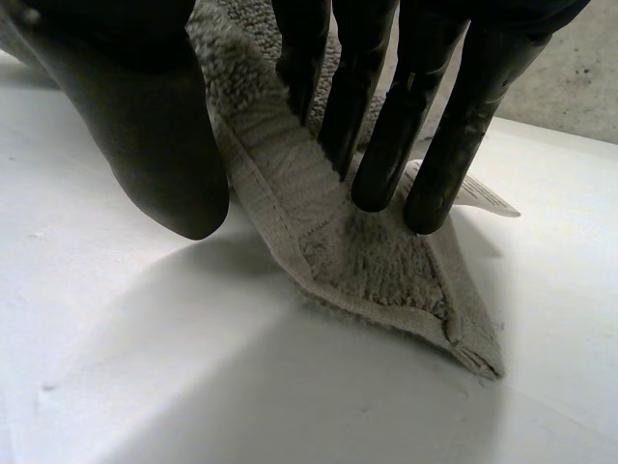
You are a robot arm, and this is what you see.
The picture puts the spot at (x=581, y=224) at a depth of 29.8 cm.
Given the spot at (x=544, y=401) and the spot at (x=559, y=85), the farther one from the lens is the spot at (x=559, y=85).
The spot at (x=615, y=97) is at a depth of 47.4 cm.
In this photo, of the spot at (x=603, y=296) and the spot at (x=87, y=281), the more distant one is the spot at (x=603, y=296).
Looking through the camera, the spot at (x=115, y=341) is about 16.9 cm away.
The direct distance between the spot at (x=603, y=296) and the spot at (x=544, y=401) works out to 10.3 cm.
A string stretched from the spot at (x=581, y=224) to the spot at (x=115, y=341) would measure 33.4 cm.
